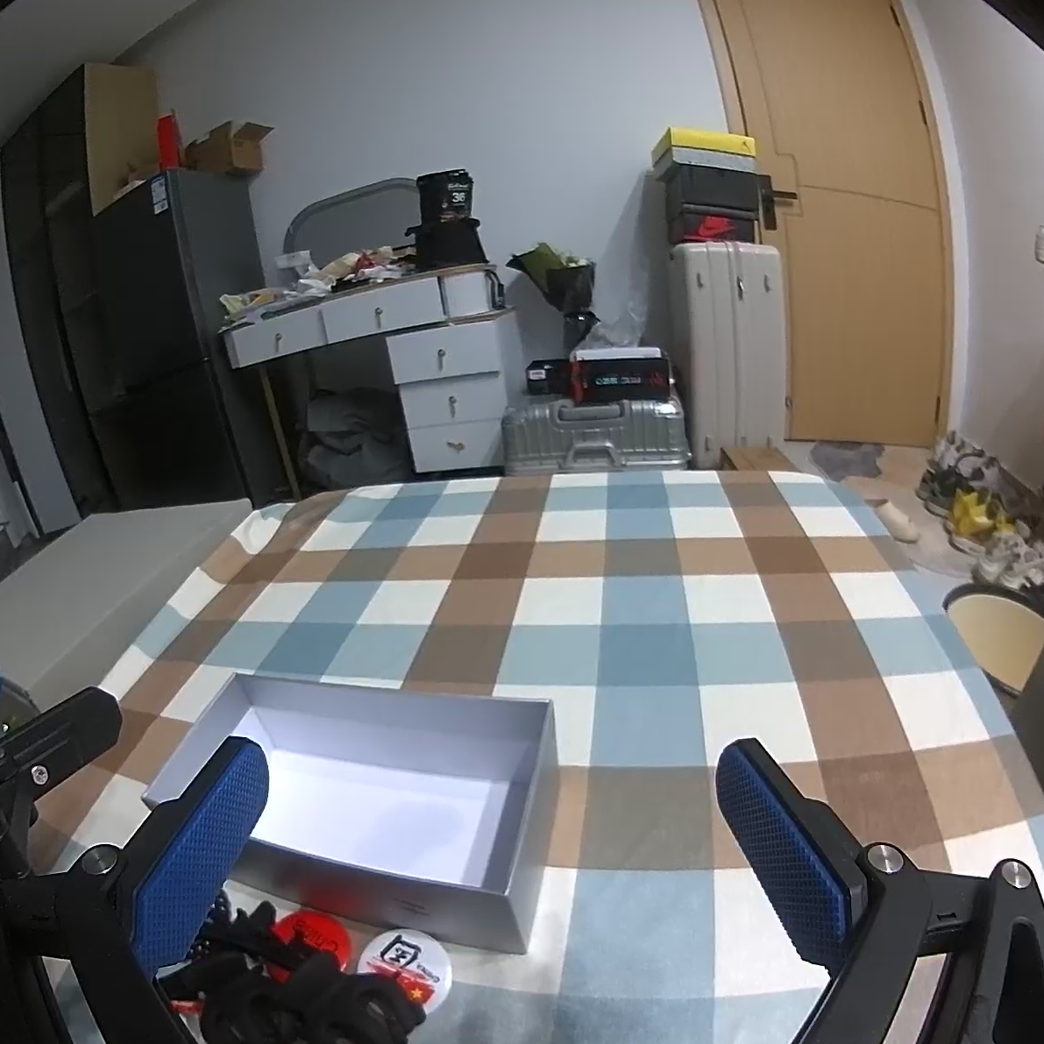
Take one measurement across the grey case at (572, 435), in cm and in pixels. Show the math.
Physical size ≈ 45.6 cm
Opposite edges: (503, 438), (685, 432)
Size in the image = √((685 - 503)² + (438 - 432)²) = 182 px
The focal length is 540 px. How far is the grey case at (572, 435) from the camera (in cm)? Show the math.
Depth = focal length · physical size / size in the image = 540 · 45.6 / 182 = 135.3 cm
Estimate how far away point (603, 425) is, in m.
1.259
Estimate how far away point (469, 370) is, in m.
1.489
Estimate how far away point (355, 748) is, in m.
0.283
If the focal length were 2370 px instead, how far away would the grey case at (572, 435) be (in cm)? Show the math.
Depth = focal length · physical size / size in the image = 2370 · 45.6 / 182 = 593.8 cm
